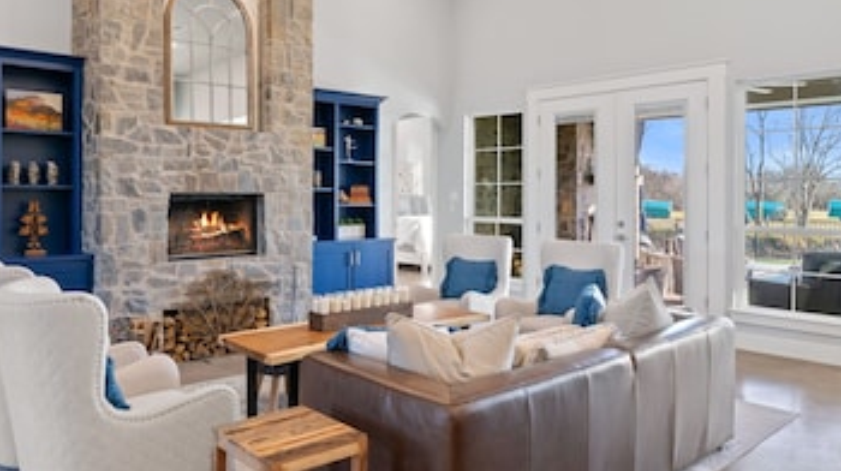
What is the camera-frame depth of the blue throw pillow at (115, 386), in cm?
248.3
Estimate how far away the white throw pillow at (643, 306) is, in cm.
310.0
